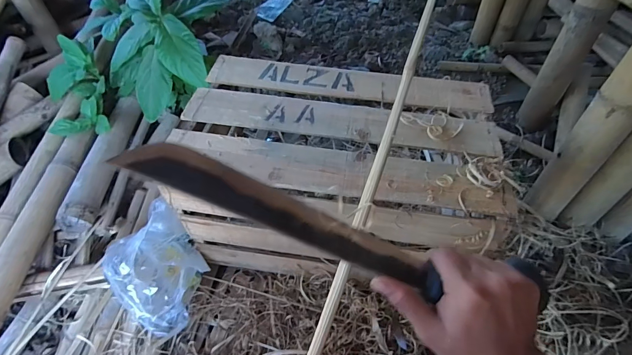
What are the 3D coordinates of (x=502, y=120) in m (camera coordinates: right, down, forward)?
(0.673, -0.208, 1.206)

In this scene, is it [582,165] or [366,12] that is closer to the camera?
[582,165]

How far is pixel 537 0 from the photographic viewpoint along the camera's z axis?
4.247ft

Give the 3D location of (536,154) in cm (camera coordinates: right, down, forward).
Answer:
(68.4, -7.1, 103.6)

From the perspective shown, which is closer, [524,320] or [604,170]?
[524,320]

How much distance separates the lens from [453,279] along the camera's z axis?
0.267 metres

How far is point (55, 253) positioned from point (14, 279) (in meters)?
0.133

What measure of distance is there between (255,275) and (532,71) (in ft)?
3.883

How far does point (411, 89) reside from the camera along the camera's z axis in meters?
0.692

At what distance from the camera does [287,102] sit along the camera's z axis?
0.659 m

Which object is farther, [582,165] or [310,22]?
[310,22]

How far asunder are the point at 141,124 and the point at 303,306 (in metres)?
0.768

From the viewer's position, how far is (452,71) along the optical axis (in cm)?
133.1

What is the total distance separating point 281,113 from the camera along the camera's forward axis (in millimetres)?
638

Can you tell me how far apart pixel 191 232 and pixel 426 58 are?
1164 millimetres

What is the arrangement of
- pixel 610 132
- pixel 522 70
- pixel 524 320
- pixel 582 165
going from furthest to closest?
1. pixel 522 70
2. pixel 582 165
3. pixel 610 132
4. pixel 524 320

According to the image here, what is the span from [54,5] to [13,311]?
1.324m

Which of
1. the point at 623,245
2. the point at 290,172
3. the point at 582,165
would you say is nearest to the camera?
the point at 290,172

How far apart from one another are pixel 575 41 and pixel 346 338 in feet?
3.330

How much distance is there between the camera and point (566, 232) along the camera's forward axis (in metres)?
0.819

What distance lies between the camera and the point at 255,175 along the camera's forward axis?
1.796ft

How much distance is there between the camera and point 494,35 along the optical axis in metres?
1.395

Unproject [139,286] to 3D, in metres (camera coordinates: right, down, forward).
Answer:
(-0.356, 0.220, 0.674)
